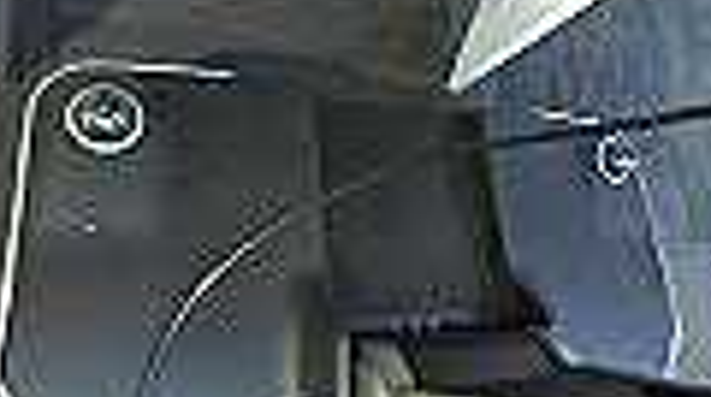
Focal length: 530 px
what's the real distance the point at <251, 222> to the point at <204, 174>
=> 2.1 inches
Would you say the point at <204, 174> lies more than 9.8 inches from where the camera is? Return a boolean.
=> True
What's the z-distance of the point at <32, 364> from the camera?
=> 14.2 inches
